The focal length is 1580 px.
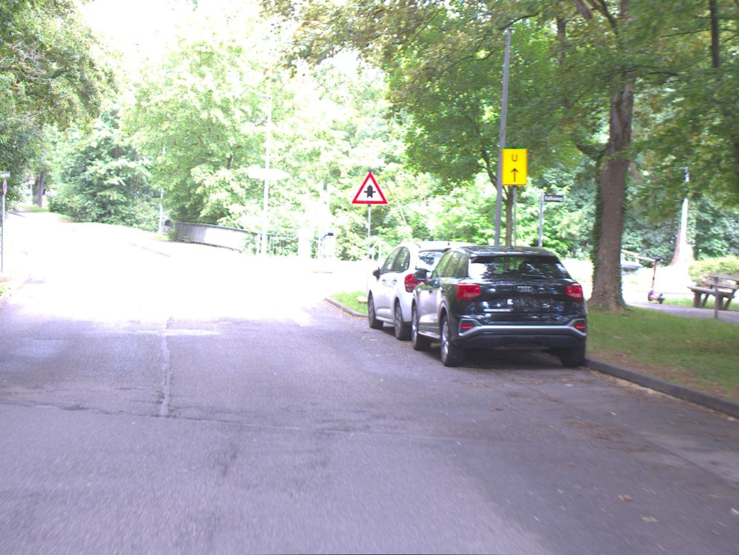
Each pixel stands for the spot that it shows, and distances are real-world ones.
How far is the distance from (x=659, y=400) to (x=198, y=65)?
60074 millimetres

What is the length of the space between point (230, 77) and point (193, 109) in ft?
8.22

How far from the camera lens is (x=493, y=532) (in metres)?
8.56

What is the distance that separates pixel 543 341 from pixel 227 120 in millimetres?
53991

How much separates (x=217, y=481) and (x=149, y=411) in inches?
178

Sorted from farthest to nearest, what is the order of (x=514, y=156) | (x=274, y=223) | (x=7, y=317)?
(x=274, y=223) → (x=514, y=156) → (x=7, y=317)

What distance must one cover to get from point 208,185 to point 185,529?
68131 mm

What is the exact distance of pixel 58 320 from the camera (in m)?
28.2

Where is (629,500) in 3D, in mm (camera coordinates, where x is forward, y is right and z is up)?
(9768, 1605, -1366)

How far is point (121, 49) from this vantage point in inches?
2047

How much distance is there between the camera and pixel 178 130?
74.2 m

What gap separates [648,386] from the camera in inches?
699

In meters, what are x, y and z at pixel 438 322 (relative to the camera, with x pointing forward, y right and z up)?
(21.61, 0.94, -0.61)

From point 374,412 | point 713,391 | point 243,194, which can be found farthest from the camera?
point 243,194

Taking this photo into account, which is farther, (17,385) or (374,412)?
(17,385)

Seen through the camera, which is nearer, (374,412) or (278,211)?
(374,412)

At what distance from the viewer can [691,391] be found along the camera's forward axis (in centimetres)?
1608

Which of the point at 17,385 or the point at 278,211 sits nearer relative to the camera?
the point at 17,385

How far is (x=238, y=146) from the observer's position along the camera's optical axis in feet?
243

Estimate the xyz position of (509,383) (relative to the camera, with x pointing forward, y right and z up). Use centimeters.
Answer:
(1815, 160, -121)

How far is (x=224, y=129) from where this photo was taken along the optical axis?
7483 cm

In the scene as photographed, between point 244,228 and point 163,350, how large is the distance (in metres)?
46.1

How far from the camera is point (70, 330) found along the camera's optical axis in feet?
83.2
